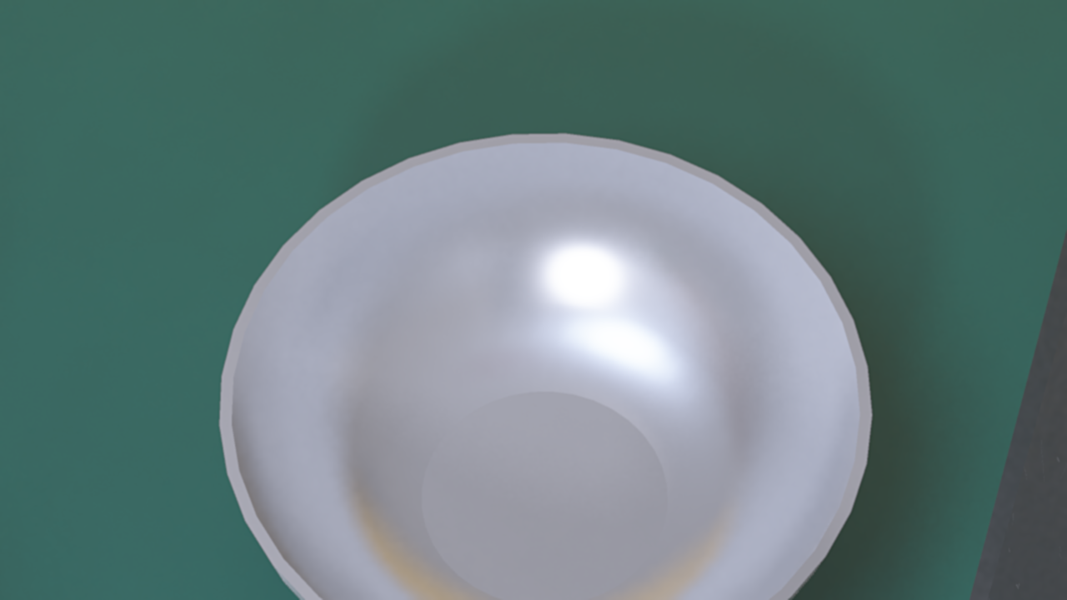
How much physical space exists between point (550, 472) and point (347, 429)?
56 millimetres

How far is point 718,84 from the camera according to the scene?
88.7 centimetres

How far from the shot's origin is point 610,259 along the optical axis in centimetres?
82.4

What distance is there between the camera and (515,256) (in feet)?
2.709

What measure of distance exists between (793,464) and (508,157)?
0.112 meters

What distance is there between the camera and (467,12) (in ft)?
2.959

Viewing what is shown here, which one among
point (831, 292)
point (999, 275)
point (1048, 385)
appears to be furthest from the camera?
point (999, 275)

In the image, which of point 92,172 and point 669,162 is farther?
point 92,172

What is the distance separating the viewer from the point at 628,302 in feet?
2.708

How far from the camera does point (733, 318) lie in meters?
0.812

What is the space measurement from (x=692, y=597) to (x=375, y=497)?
0.293 feet

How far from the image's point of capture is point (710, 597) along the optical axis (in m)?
0.779

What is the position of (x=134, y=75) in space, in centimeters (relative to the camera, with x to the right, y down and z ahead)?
(-11.8, -6.6, 88.9)

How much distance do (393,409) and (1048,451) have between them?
0.451m

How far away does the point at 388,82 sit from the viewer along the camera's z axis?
88.7cm

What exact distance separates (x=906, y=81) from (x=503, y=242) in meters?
0.143

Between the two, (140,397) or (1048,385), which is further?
(140,397)

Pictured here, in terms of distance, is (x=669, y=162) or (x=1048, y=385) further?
(x=669, y=162)

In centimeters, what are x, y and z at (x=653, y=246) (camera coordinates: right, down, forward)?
(3.3, -1.5, 81.9)

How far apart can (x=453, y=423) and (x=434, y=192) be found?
6.3cm

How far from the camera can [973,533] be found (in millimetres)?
805

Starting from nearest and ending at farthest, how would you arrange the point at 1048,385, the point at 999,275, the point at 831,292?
the point at 1048,385
the point at 831,292
the point at 999,275

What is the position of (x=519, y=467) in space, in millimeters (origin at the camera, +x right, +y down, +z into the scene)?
(-4, 45, 811)
